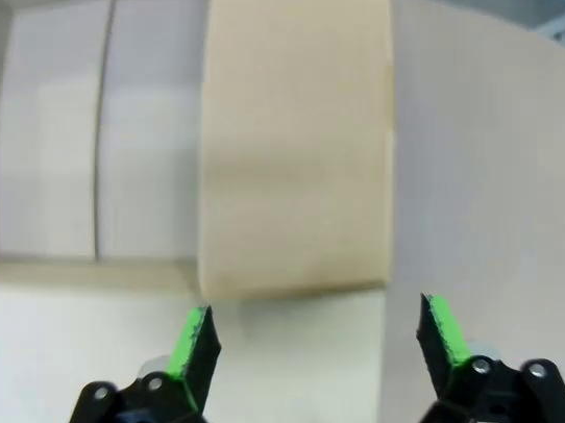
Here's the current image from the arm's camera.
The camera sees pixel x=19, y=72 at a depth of 11.9in.
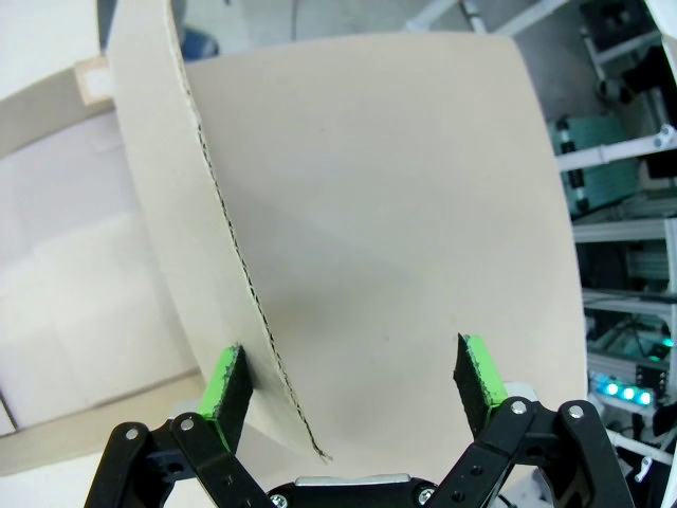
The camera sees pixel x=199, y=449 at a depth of 3.4in.
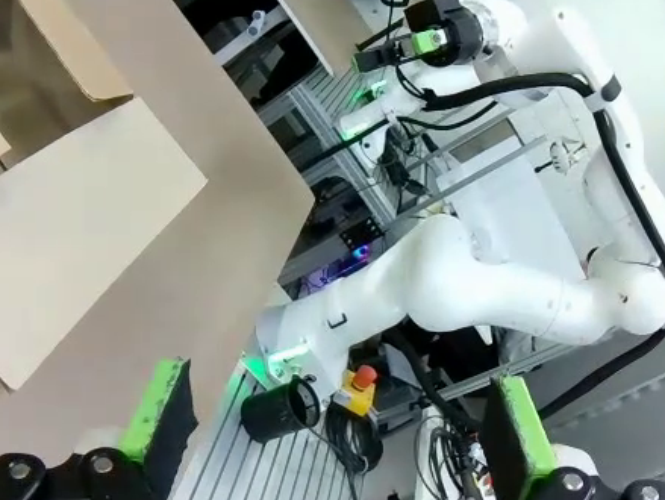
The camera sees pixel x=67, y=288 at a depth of 14.7in.
